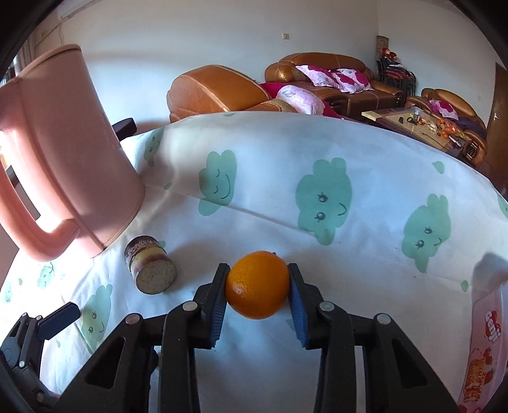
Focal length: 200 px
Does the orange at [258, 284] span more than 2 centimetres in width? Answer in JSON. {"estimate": true}
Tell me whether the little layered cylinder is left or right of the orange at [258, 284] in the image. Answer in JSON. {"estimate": "left"}
